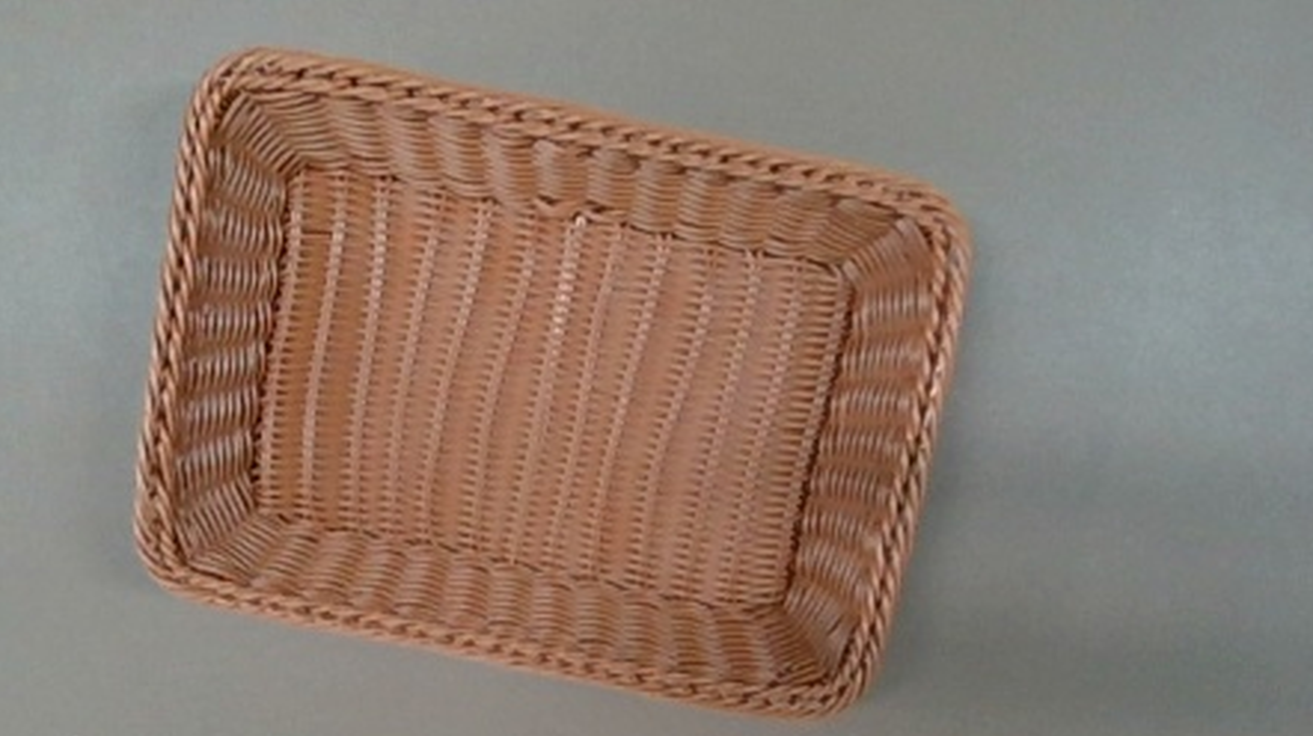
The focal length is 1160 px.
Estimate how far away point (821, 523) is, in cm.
55.6
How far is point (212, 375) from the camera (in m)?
0.532
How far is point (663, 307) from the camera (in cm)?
55.5
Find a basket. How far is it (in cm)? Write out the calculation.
Location: (530, 384)
Edges: (160, 308), (925, 463)
Apparent size = sqrt((925 - 160)^2 + (463 - 308)^2) = 781 px
Physical size: about 34.2 cm
Distance = focal length * physical size / apparent size = 1160 * 34.2 / 781 = 50.8 cm
